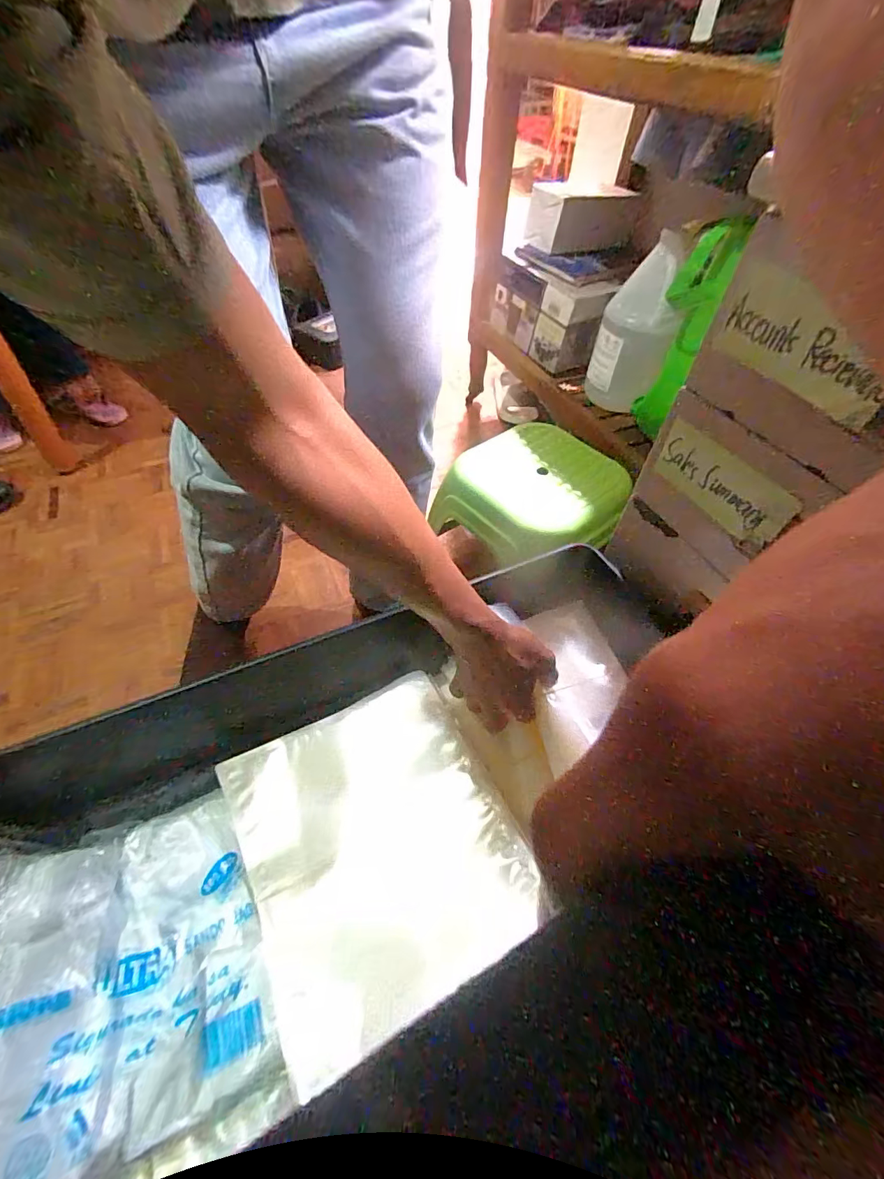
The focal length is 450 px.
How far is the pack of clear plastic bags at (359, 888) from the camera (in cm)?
46.7
